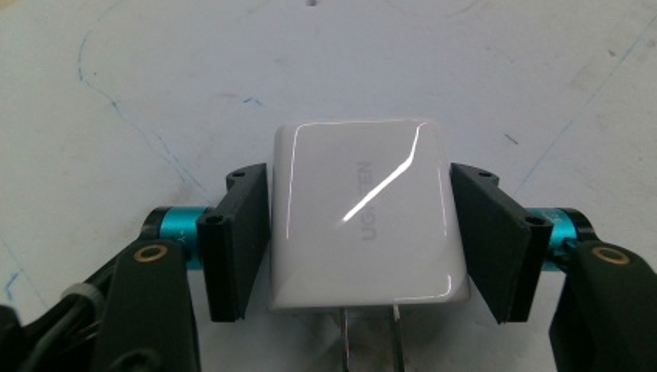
[request] Camera-to-small white plug-in charger range? Spell it out.
[reply] eight centimetres
[request] Judging by the image, how wide do you think the small white plug-in charger is? Spell it out.
[reply] four centimetres
